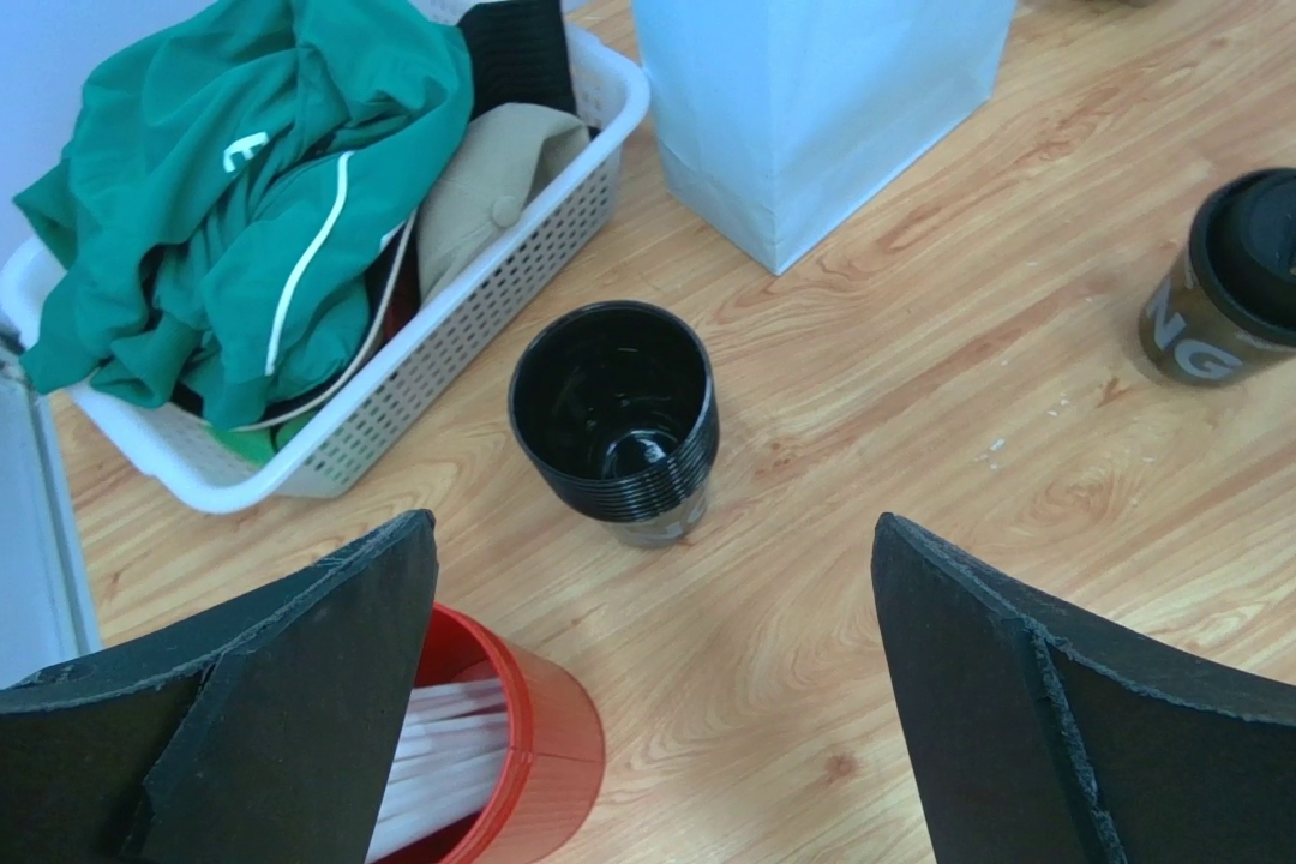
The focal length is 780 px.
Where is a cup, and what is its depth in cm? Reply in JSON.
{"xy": [611, 397], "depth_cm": 39.9}
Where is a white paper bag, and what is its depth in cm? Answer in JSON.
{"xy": [808, 88], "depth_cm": 38.9}
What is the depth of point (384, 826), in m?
0.285
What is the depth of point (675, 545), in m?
0.447
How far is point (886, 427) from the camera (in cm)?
45.9
